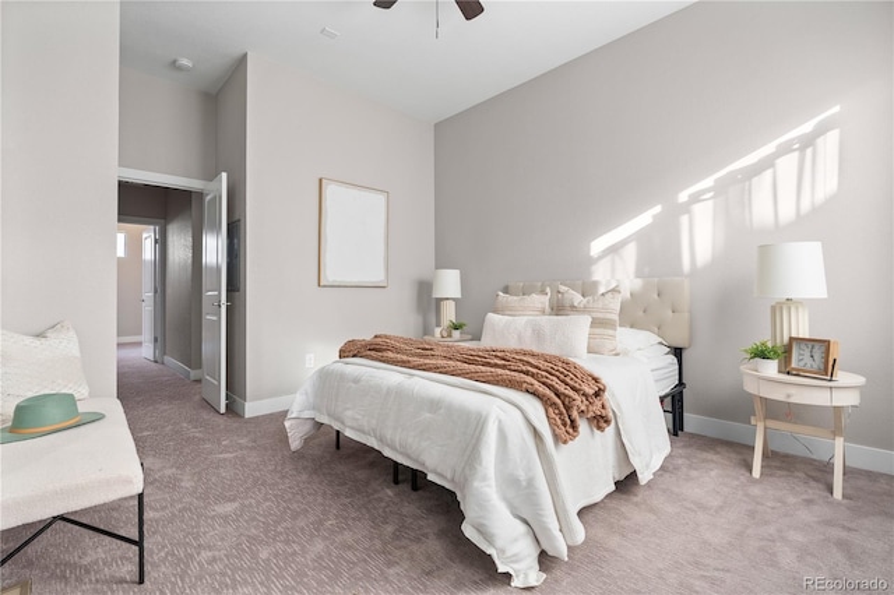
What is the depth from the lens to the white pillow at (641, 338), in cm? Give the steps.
Edges: (616, 342), (665, 342)
Physical span parallel to the image plane ≈ 33.9 cm
Span in the image = 665 - 616 = 49 px
Focal length ≈ 430 px
Distance = focal length · physical span / span in the image = 430 · 33.9 / 49 = 297.5 cm
